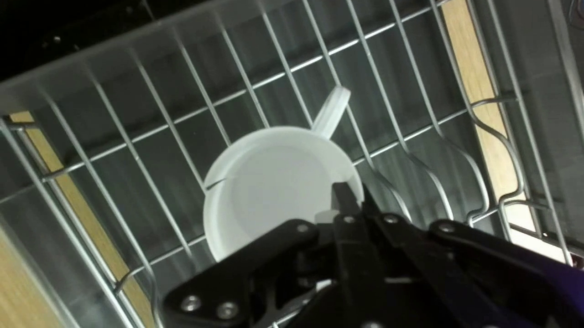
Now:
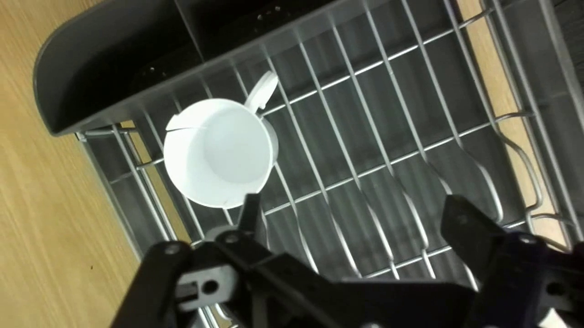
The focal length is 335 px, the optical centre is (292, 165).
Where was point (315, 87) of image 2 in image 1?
[283, 68]
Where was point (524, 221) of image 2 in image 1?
[497, 209]
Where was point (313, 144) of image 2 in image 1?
hidden
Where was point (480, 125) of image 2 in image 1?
[458, 112]
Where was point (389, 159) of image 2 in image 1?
[369, 152]
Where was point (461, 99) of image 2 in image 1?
[436, 83]
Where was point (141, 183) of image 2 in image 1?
[52, 201]
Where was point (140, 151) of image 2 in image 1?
[45, 154]
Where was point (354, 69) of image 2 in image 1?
[327, 48]
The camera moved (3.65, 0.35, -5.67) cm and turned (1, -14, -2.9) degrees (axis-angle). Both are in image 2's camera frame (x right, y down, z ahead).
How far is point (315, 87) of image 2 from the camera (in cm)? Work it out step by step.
Match in image 1: (283, 68)
Lens distortion: small
Corrected for the turn = (283, 68) rotated by (-1, 14, 2.9) degrees = (371, 74)
Parallax in x = 371 − 315 = 56 px
Pixels from centre = 371 − 292 = 79 px
Depth = (focal length × move right − pixels from centre × move ahead) / parallax = (335 × 3.65 − 79 × (-5.67)) / 56 = (1222.75 − (-447.93)) / 56 = 1670.68 / 56 = 29.8 cm
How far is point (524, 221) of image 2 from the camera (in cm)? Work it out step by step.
Match in image 1: (497, 209)
Lens distortion: small
Corrected for the turn = (497, 209) rotated by (-1, 14, 2.9) degrees = (630, 240)
Parallax in x = 630 − 524 = 106 px
Pixels from centre = 630 − 292 = 338 px
Depth = (focal length × move right − pixels from centre × move ahead) / parallax = (335 × 3.65 − 338 × (-5.67)) / 106 = (1222.75 − (-1916.46)) / 106 = 3139.21 / 106 = 29.6 cm
